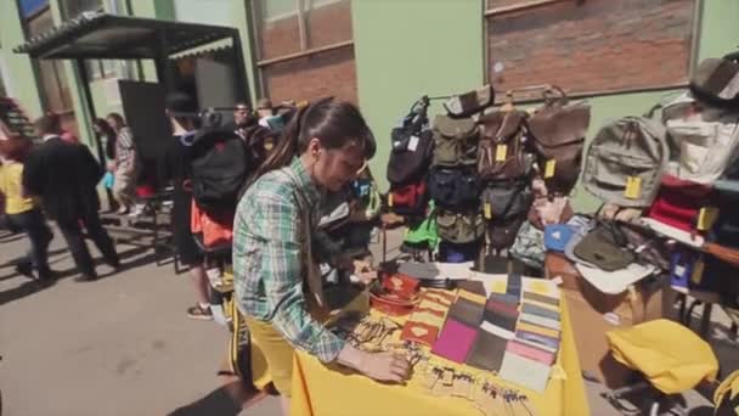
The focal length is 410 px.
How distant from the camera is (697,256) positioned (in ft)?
6.88

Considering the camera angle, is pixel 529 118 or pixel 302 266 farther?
pixel 529 118

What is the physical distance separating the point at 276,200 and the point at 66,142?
4175 mm

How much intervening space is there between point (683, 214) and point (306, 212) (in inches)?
80.6

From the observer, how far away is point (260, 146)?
3740 mm

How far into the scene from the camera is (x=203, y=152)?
2.82 m

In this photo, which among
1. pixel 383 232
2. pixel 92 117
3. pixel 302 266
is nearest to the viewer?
pixel 302 266

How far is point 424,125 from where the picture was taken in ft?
11.3

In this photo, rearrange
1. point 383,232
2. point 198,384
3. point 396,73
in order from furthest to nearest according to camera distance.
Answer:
point 396,73 > point 383,232 > point 198,384

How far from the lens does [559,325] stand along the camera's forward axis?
4.23 ft

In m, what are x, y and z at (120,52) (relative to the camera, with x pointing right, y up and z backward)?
(-4.42, 2.76, -7.21)

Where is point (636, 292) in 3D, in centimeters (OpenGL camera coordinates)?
(144, -46, -219)

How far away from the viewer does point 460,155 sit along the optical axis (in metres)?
3.13

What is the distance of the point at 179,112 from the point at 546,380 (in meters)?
3.16

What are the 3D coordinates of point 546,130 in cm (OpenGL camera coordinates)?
(124, 54, -284)

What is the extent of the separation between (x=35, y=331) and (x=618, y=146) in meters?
4.79

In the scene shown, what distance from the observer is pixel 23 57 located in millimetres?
11477

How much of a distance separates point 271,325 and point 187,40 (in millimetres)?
6953

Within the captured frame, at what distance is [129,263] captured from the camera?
5.15 m

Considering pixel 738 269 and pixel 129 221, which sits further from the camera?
pixel 129 221

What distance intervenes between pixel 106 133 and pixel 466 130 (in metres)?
6.73

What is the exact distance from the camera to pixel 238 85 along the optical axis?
23.1ft

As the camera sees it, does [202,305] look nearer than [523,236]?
No
